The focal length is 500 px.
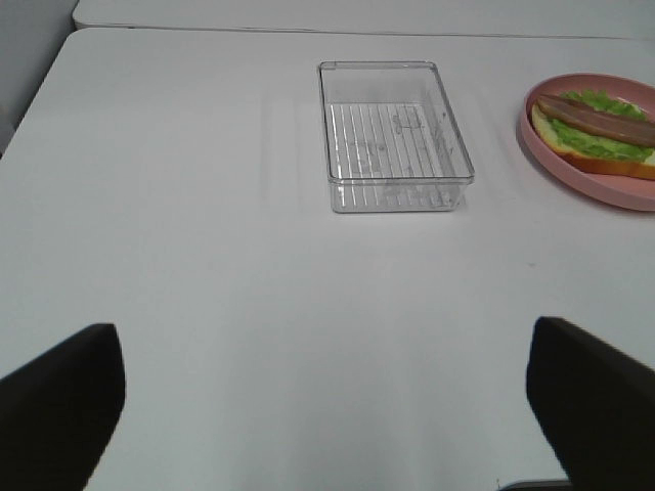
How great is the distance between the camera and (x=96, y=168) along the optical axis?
50.2 cm

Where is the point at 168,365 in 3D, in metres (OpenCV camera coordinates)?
(-0.115, 0.104, 0.371)

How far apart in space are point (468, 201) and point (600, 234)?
0.404ft

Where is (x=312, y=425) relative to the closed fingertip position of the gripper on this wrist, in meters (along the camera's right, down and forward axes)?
(-0.009, 0.106, 0.227)

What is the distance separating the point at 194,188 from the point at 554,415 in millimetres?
425

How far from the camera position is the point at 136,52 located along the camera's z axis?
64.1cm

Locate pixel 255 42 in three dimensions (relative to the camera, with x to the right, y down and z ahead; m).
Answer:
(-0.093, -0.240, 0.672)

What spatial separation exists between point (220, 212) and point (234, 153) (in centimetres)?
8.3

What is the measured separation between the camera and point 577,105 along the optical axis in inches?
22.15

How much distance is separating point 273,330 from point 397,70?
33.5cm

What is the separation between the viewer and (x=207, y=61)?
637mm

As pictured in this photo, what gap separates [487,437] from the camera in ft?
1.143

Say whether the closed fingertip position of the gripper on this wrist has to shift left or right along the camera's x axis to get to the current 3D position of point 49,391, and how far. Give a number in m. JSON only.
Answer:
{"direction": "left", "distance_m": 0.049}

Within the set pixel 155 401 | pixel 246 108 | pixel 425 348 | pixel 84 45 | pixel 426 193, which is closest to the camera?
pixel 155 401

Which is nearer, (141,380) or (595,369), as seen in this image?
(595,369)

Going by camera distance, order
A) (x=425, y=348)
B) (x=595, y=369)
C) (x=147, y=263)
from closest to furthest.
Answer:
(x=595, y=369) < (x=425, y=348) < (x=147, y=263)

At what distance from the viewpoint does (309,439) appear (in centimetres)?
34.1

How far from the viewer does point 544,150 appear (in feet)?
1.709

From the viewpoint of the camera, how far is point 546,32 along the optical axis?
2.386ft

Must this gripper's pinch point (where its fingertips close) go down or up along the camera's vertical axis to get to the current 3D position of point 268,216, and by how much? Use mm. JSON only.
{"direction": "up", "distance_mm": 38}

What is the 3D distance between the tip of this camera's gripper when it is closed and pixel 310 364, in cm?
26.6

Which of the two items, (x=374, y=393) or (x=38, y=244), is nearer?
(x=374, y=393)

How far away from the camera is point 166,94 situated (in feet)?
1.927

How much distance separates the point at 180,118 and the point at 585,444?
531 mm

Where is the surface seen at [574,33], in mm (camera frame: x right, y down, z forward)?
(356, -272, 729)

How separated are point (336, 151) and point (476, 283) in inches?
8.03
